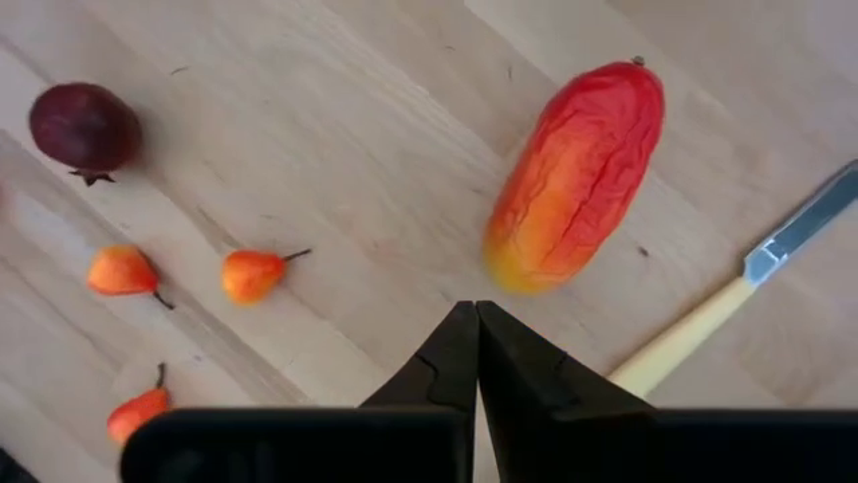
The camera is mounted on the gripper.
The large red-orange oblong fruit length (centimeters)? Leave out the unit. 11.4
What does the large red-orange oblong fruit measure across (centimeters)? Leave out the unit. 5.0
